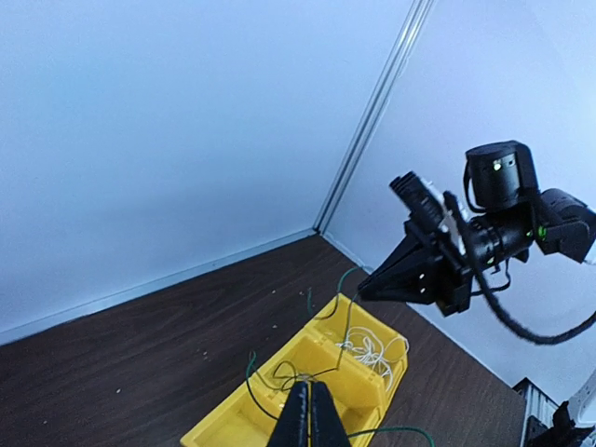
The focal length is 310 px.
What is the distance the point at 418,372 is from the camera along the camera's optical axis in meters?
0.542

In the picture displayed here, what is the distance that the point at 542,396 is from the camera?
1.877ft

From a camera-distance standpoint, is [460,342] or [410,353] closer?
[410,353]

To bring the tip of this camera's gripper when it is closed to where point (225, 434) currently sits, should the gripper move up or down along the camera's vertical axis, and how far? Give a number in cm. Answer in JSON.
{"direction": "down", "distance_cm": 20.2}

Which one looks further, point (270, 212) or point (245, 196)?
point (270, 212)

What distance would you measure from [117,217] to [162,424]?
0.931ft

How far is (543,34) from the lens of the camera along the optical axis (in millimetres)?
437

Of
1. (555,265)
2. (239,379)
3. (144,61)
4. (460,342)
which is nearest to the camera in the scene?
(144,61)

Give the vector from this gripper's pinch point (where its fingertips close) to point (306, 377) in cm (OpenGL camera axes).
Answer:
(0.0, -17.1, -35.8)

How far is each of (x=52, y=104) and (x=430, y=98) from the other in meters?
0.702

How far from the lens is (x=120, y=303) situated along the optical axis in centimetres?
43.3

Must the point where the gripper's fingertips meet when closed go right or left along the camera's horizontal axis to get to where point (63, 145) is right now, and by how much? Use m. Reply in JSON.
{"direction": "left", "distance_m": 0.274}

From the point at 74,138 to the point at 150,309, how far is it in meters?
0.287

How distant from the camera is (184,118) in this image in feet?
1.256

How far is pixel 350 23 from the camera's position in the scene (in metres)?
0.488

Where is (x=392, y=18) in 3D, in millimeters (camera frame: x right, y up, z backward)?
(189, 470, -557)

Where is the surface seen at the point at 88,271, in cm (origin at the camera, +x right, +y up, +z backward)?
(-32.4, -5.7, -38.9)

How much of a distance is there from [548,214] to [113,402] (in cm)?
54.7

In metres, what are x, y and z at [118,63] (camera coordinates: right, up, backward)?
(-0.206, 0.186, -0.267)

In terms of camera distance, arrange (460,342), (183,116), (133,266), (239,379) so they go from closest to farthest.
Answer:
(183,116)
(239,379)
(133,266)
(460,342)

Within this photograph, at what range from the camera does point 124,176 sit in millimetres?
361

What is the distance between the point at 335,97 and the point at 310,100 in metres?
0.078

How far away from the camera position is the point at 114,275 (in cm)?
43.3

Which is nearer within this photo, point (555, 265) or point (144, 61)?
point (144, 61)

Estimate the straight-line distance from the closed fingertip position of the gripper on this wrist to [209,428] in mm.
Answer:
260

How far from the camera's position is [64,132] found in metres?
0.264

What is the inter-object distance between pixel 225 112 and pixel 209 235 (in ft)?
0.768
